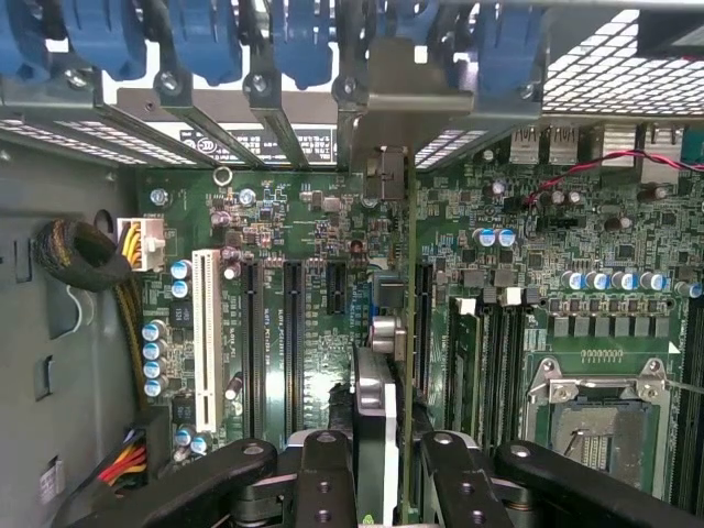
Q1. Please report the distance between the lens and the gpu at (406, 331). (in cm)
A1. About 13.1 centimetres

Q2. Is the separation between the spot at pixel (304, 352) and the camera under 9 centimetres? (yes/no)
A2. No

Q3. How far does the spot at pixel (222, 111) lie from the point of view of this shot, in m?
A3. About 0.106 metres

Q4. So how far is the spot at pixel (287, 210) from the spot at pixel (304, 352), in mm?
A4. About 70 millimetres

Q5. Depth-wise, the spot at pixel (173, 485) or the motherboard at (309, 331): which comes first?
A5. The spot at pixel (173, 485)

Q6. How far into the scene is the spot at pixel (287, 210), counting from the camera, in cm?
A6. About 20.7 centimetres

